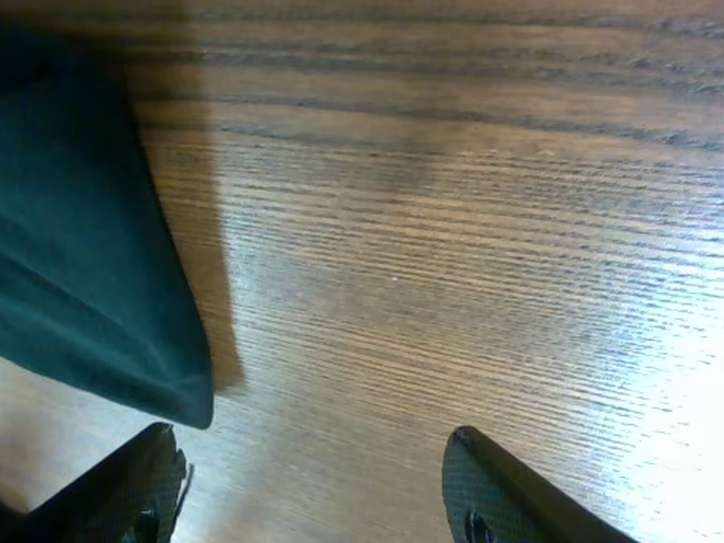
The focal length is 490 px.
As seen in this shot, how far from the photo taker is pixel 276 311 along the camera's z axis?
0.544 feet

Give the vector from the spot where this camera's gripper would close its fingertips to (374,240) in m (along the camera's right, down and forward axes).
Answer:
(0.013, -0.043, 0.046)

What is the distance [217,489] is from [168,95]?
0.187 m

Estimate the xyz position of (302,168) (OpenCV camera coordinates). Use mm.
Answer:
(-17, -29, 137)

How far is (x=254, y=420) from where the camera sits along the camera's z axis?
0.652 ft

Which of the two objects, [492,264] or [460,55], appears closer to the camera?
[460,55]

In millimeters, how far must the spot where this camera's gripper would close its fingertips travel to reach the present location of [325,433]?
97

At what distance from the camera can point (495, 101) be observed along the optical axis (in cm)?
11.3

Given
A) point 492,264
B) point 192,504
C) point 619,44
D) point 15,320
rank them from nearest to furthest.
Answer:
point 619,44, point 492,264, point 15,320, point 192,504

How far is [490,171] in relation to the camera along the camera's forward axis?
0.121 metres

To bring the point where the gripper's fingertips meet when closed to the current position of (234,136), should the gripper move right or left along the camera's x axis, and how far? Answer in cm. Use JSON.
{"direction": "left", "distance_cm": 2.7}

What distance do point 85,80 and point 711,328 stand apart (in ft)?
0.582

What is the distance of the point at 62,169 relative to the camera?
13.9 cm

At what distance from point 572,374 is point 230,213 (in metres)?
0.110

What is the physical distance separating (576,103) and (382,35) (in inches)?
1.78

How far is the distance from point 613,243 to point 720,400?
0.050m

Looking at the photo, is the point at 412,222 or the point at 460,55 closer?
the point at 460,55

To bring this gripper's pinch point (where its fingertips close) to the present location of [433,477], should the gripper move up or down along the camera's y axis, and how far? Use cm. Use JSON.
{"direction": "down", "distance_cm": 3.9}

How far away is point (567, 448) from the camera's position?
15.2cm

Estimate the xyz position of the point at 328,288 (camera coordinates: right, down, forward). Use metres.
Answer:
(-0.011, 0.005, 0.154)

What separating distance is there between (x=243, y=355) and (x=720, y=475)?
148mm

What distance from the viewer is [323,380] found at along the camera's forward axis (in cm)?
17.4

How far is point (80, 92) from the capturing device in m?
0.135

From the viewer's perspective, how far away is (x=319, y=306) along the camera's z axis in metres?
0.159

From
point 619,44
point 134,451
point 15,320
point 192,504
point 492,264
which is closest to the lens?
point 134,451

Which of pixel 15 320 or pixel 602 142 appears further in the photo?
pixel 15 320

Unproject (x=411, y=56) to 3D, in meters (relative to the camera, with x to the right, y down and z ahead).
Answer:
(0.011, -0.050, 0.114)
